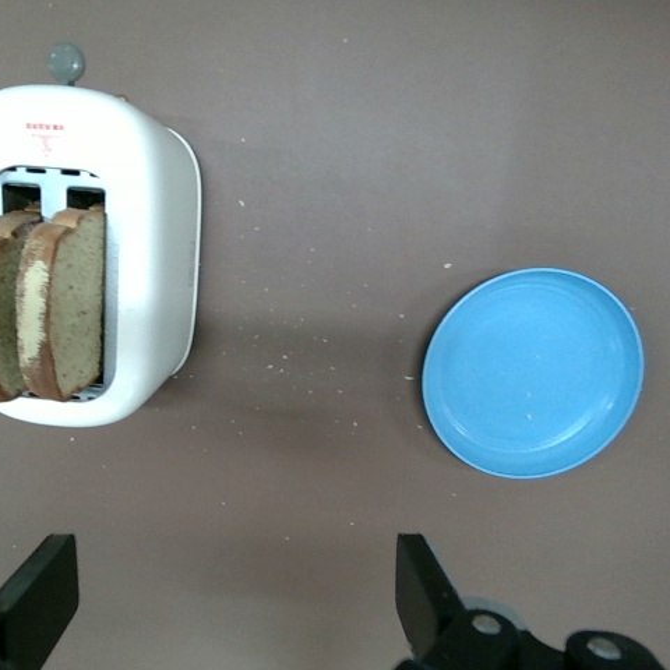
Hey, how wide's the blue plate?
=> 0.197 meters
